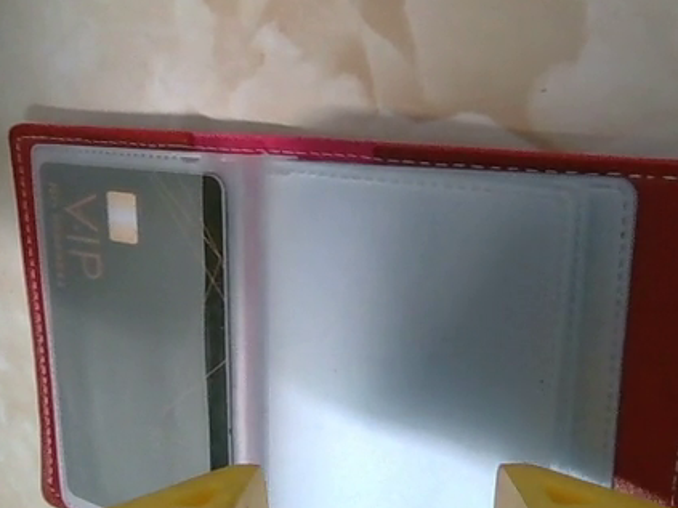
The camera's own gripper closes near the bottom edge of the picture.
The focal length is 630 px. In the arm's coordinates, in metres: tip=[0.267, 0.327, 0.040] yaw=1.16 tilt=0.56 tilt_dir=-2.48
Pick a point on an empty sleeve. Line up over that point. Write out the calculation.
Empty sleeve: at (425, 330)
Spot straight below the gripper: (449, 423)
Offset right in the image ≈ -0.005 m
Offset up in the image ≈ 0.017 m
Image right, in the arm's axes = (cos(yaw), sin(yaw)) = (cos(1.16), sin(1.16)) = (0.399, 0.917)
Image up, in the arm's axes = (-sin(yaw), cos(yaw)) = (-0.917, 0.399)
Move = offset right × image right + offset up × image up = -0.005 × (0.399, 0.917) + 0.017 × (-0.917, 0.399) = (-0.018, 0.002) m
Target = tip + move = (0.267, 0.327) + (-0.018, 0.002) = (0.249, 0.329) m
Distance to move = √((-0.018)² + 0.002²) = 0.018 m
Lined up before moving (within 0.02 m)? 0.018 < 0.02, so yes
